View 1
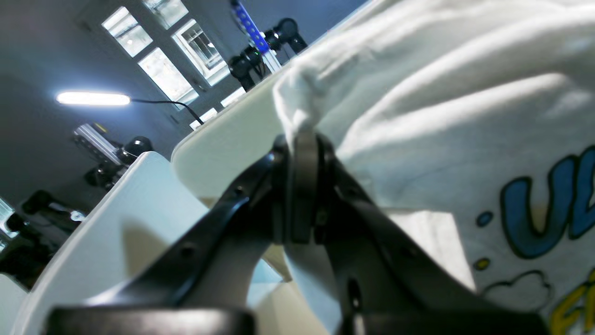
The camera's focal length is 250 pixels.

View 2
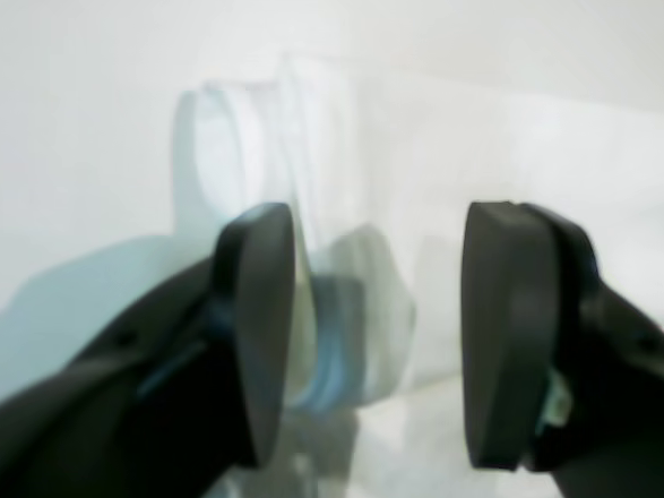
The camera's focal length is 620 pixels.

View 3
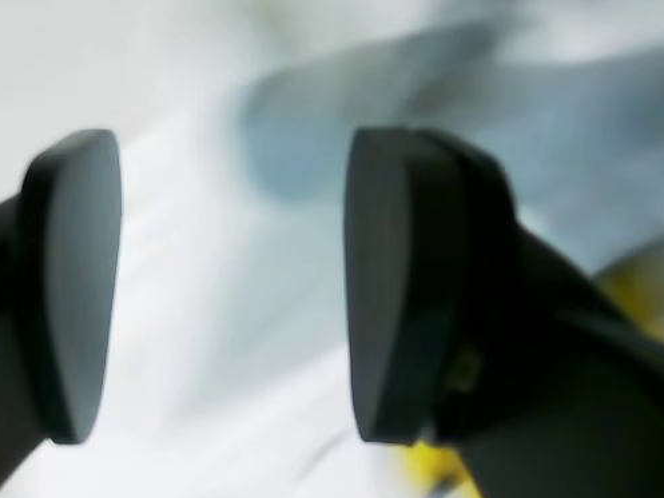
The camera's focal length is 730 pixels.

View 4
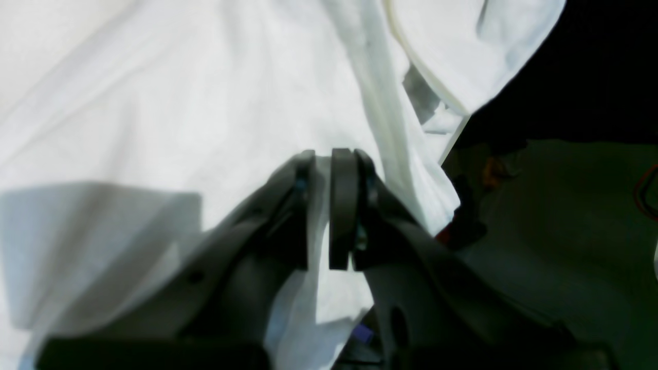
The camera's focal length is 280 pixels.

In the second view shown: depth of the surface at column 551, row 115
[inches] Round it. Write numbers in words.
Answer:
Eight inches
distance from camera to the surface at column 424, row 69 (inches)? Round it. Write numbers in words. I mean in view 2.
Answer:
Seven inches
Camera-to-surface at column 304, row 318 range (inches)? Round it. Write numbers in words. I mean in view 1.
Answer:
Twenty-five inches
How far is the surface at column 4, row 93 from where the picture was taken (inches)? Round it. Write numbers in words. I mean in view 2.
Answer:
Six inches
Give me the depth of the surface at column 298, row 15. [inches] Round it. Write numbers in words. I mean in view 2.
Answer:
Seven inches
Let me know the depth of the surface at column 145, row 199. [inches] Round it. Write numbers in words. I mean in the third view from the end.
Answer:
Six inches
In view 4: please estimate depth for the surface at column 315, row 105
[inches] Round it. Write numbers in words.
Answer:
Five inches
